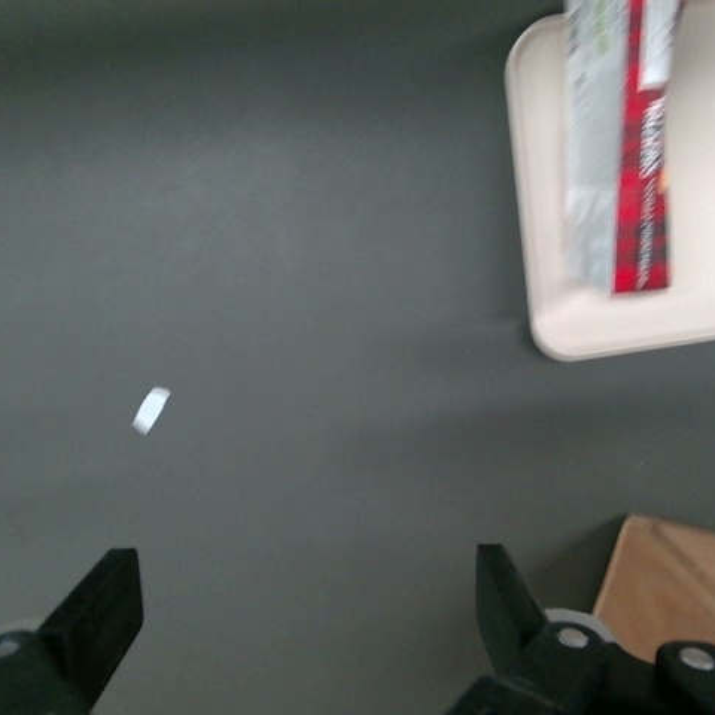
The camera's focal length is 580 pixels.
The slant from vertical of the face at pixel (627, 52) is 3°.
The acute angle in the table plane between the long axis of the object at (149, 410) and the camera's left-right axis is 61°.
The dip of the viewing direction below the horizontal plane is 79°.
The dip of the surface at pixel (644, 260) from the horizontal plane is 14°.
